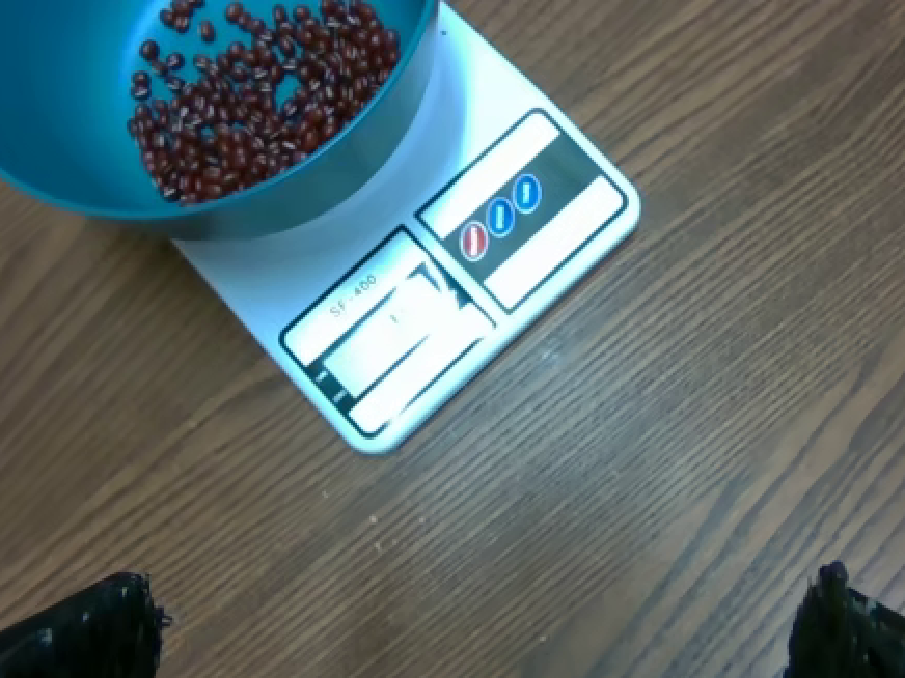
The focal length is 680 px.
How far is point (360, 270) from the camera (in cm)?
26.6
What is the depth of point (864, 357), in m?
0.27
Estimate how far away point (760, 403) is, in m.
0.27
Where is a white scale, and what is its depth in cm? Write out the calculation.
Location: (385, 297)
Edge pixels: (272, 358), (554, 107)
Apparent size = sqrt((554 - 272)**2 + (358 - 107)**2) = 378 px
Actual size ~ 15.1 cm
Distance = focal length * actual size / apparent size = 680 * 15.1 / 378 = 27.2 cm
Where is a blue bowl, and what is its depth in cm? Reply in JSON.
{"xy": [30, 63], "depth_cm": 23.7}
